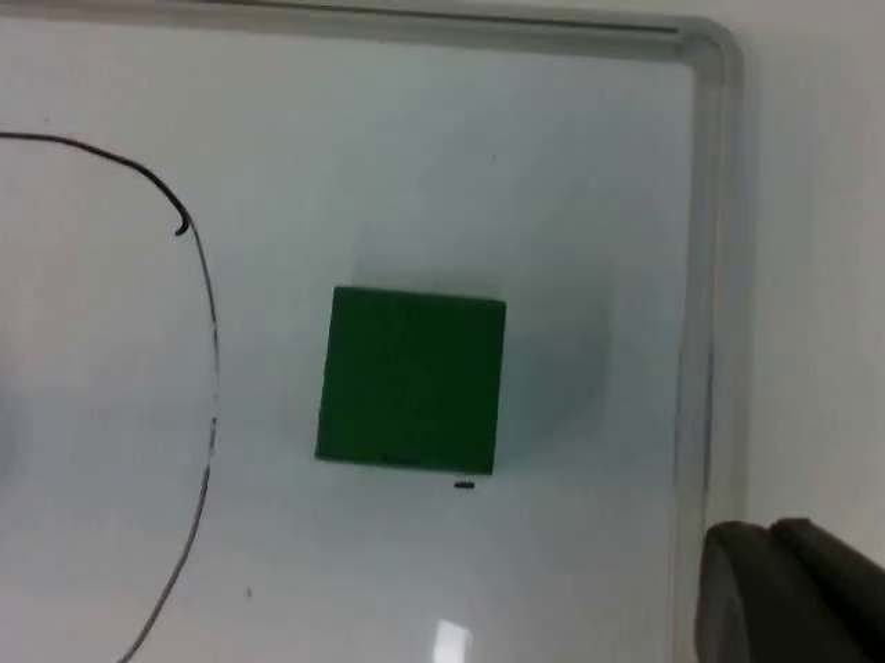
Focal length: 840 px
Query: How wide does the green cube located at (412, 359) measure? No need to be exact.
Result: 5cm.
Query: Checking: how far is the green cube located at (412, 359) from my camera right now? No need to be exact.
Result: 23cm.
